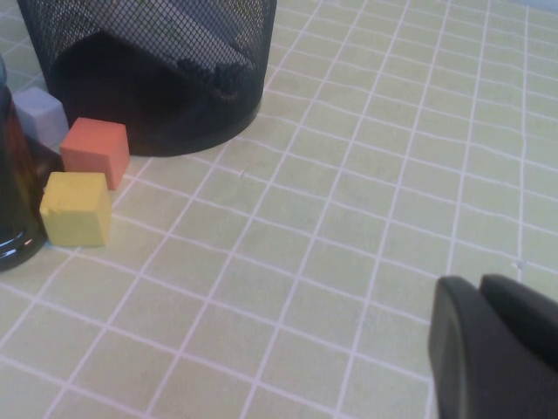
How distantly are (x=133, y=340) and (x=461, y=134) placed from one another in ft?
1.156

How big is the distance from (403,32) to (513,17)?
0.170 m

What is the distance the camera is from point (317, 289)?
1.191ft

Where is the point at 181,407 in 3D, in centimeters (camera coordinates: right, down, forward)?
(-5.4, 10.5, 29.9)

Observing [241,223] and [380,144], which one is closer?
[241,223]

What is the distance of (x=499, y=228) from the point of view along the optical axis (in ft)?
1.384

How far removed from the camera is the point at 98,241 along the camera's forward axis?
363 millimetres

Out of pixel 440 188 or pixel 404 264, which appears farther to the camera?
pixel 440 188

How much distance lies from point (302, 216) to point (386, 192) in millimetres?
79

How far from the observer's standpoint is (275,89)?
0.523 metres

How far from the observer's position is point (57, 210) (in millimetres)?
341

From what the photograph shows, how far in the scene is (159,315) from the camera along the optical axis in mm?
337

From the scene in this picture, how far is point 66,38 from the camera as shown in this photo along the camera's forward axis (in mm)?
374

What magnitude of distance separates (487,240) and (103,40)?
0.318 meters

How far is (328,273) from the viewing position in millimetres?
373

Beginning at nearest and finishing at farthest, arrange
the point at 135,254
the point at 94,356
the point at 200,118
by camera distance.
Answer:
the point at 94,356, the point at 135,254, the point at 200,118

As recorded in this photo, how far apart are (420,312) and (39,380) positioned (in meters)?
0.240

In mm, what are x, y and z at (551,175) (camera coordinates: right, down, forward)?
(243, -40, 474)

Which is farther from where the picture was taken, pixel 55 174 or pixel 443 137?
pixel 443 137

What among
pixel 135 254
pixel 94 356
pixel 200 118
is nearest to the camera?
pixel 94 356

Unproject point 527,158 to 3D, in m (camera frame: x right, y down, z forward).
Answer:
(0.229, -0.057, 0.488)

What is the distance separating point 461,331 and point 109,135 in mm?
346

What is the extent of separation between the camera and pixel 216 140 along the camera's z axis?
0.452 metres
